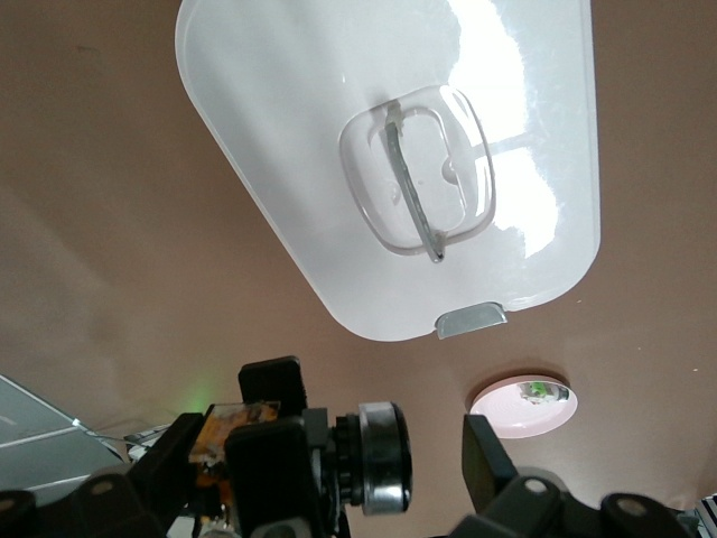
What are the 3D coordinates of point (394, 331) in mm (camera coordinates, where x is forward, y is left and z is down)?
(412, -31, 54)

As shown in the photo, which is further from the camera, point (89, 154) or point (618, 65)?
point (89, 154)

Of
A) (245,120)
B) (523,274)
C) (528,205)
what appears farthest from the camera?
(523,274)

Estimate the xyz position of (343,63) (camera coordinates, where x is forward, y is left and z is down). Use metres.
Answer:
(0.252, 0.011, -0.123)

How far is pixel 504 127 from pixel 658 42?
0.231 metres

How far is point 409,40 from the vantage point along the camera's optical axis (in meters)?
0.245

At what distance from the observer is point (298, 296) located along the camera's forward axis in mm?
592

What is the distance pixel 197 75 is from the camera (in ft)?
0.843

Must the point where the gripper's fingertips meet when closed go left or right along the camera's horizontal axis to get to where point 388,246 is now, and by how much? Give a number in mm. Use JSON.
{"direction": "right", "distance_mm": 31}

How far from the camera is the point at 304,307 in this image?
0.605m

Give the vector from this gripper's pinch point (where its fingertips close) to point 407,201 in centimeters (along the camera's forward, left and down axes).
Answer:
(12.6, -4.0, -11.1)

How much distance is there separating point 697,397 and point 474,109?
2.574 ft

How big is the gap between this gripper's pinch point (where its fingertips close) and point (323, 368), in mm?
544

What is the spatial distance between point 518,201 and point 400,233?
0.295 feet

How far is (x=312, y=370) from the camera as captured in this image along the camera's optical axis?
70.3cm

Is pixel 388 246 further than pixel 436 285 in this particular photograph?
No

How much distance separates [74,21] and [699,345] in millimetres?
890

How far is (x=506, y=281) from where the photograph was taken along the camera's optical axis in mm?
370

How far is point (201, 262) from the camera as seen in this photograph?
55.3 cm

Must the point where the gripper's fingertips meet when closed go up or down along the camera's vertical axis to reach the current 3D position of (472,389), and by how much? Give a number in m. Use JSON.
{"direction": "down", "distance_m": 0.135}

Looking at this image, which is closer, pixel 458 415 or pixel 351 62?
pixel 351 62

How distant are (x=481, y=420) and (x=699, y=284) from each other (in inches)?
23.79

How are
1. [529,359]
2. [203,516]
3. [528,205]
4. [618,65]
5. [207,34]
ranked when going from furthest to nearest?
[529,359], [618,65], [528,205], [207,34], [203,516]

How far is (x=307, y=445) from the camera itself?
0.448ft

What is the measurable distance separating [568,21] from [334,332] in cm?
48.6

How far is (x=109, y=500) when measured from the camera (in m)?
0.099

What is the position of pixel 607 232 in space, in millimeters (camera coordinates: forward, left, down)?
(524, -298, -50)
